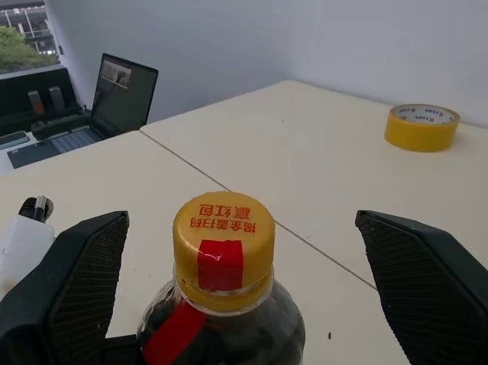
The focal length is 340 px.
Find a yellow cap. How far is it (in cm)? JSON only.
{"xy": [224, 230], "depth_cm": 8.0}
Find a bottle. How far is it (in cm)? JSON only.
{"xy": [221, 331], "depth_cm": 9.3}
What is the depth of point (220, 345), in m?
0.094
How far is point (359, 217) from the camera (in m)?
0.102
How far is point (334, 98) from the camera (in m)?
0.634
